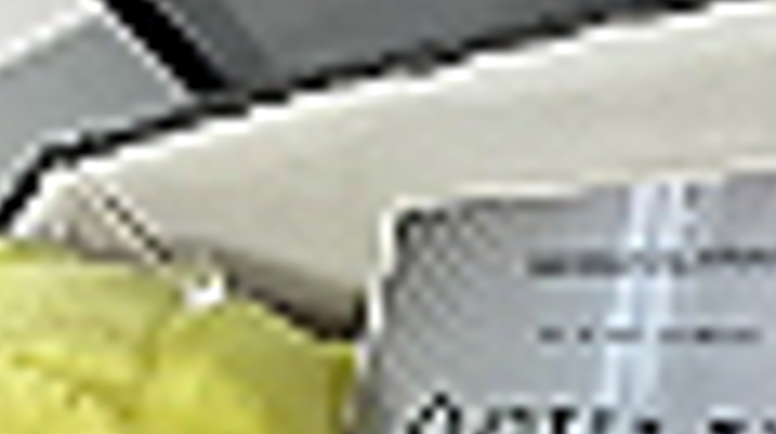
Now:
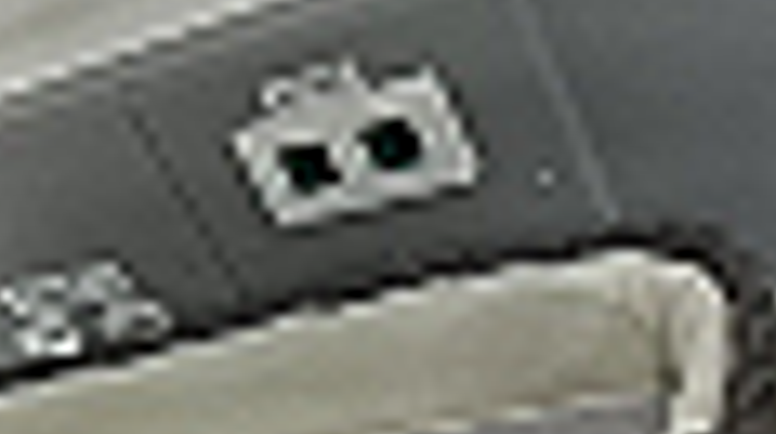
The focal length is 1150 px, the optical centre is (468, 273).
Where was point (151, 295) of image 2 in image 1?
out of view
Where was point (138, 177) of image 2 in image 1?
out of view
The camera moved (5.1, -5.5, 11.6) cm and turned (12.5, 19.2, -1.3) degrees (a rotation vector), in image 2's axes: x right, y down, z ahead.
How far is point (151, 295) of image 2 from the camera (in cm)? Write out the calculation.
Match in image 1: out of view, so can't triangulate
Depth by eye ≈ 38.5 cm
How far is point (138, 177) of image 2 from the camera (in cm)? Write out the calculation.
Match in image 1: out of view, so can't triangulate
Depth by eye ≈ 35.8 cm
